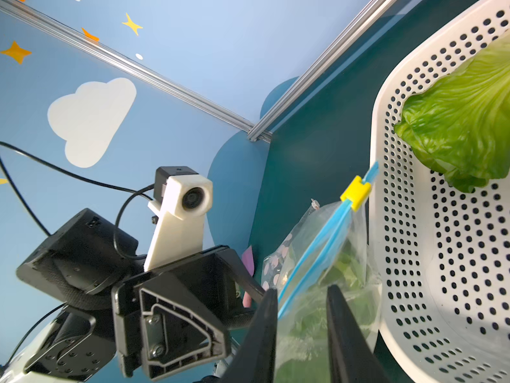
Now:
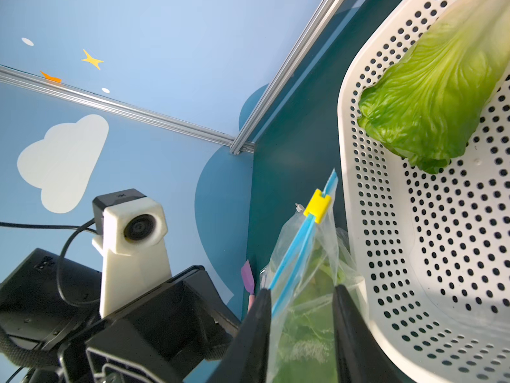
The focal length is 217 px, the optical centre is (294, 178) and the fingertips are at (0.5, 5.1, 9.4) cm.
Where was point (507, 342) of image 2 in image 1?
out of view
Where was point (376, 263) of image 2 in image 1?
[393, 270]
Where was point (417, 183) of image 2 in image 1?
[444, 199]
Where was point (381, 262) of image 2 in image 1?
[397, 270]
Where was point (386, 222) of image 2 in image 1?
[407, 232]
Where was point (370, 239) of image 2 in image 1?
[390, 245]
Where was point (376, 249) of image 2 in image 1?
[394, 256]
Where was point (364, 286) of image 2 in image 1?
[381, 290]
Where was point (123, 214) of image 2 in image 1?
[186, 183]
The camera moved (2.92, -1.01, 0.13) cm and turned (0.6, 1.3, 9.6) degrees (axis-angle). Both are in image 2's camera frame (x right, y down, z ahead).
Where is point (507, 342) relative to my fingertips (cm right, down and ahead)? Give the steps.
In image 1: out of view, so can't triangulate
Depth by eye ≈ 18.6 cm
Right of the camera ≈ 18.3 cm
Down from the camera ≈ 13.2 cm
From the fingertips = (right, down, depth) - fingertips = (18.3, 13.2, 18.6) - (0.5, 5.1, 9.4) = (17.8, 8.1, 9.2) cm
Between the fingers? no
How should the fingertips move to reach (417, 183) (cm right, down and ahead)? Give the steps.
In image 1: (444, 199)
Lens distortion: small
Without the rotation = (444, 199) rotated by (-0.6, -1.3, -9.6) degrees = (438, 176)
Parallax in x = 438 - 417 = 21 px
Pixels from centre = 438 - 294 = 144 px
Depth = (focal length * move right - pixels from centre * move ahead) / parallax = (217 * 2.92 - 144 * 0.13) / 21 = (633.64 - 18.72) / 21 = 614.92 / 21 = 29.3 cm
Right of the camera = (x - centre x) * depth / focal length = (417 - 294) * 29.3 / 217 = 16.6 cm
Down from the camera = (y - centre y) * depth / focal length = (183 - 178) * 29.3 / 217 = 0.7 cm
From the fingertips = (right, down, depth) - fingertips = (16.6, 0.7, 29.3) - (0.5, 5.1, 9.4) = (16.1, -4.4, 19.9) cm
Between the fingers? no
